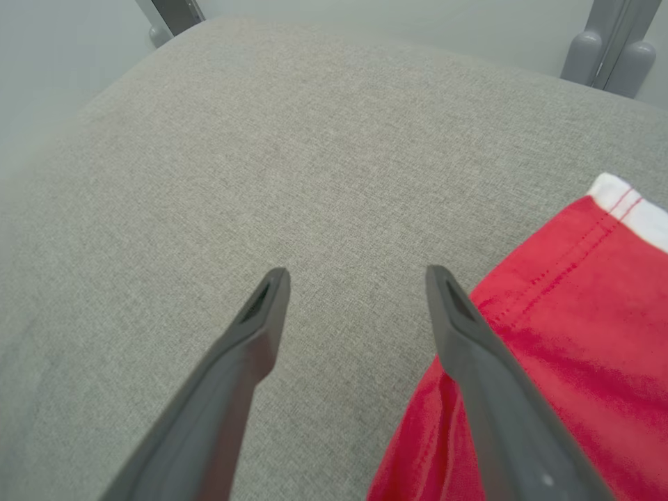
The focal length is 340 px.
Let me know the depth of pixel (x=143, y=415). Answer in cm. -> 19.7 cm
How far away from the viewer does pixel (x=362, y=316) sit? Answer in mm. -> 186 mm
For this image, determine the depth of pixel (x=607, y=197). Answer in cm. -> 18.6 cm
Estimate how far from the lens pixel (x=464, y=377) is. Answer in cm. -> 7.8 cm
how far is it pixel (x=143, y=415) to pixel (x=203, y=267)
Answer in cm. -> 9.2 cm
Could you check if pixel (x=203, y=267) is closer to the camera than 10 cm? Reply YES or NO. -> NO
